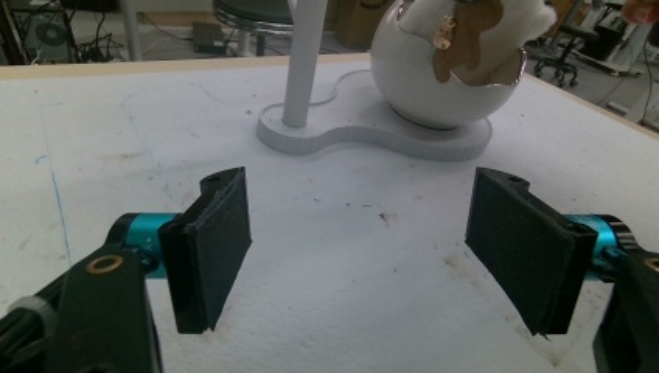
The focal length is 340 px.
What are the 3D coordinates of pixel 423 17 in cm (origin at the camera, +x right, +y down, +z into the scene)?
(7.2, -13.0, 25.9)

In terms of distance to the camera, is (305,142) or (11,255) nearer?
(11,255)

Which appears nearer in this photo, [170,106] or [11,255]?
[11,255]

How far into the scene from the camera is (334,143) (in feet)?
0.956

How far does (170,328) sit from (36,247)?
82 millimetres

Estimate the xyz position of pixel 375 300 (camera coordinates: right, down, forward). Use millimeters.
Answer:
(24, 61, 180)

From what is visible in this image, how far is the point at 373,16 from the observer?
2567mm

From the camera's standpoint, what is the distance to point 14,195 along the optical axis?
0.608 ft

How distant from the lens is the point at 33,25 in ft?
3.909

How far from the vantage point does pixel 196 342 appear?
0.146 metres

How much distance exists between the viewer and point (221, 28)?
2183 mm

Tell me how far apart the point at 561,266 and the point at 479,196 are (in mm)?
42

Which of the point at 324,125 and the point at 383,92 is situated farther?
the point at 383,92

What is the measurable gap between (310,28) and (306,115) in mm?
68

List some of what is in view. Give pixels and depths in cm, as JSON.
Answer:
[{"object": "bowl", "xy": [435, 86], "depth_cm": 26.9}]

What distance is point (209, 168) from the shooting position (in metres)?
0.235

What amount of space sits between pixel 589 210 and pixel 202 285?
13.23 inches

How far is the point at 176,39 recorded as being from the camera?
2067 mm
